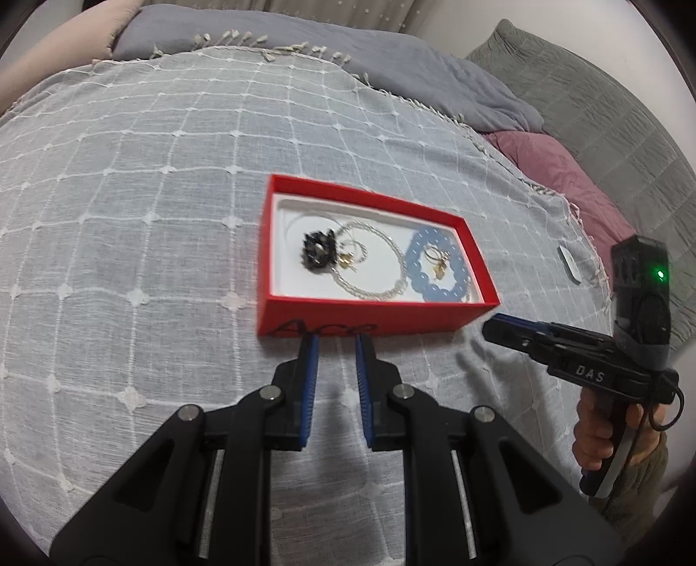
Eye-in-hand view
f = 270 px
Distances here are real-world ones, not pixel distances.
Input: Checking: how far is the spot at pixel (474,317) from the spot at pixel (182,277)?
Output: 9.0 inches
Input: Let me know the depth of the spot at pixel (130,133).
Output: 8.5 inches
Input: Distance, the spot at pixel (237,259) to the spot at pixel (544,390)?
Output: 14.3 inches
